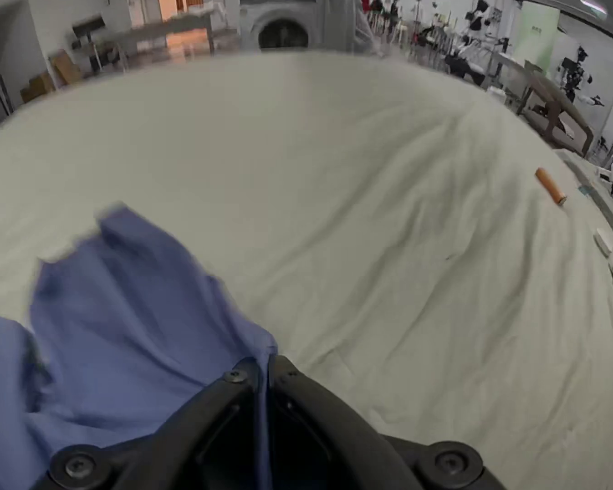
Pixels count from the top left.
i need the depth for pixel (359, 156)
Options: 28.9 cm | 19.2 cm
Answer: 28.9 cm
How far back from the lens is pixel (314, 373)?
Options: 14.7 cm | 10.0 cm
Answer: 14.7 cm
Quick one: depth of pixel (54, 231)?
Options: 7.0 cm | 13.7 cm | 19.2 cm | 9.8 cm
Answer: 19.2 cm
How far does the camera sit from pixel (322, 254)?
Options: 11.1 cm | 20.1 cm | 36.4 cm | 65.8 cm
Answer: 20.1 cm
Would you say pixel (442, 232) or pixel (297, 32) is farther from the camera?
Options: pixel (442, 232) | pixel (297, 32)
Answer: pixel (297, 32)
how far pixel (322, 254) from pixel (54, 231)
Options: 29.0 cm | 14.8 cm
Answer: 29.0 cm
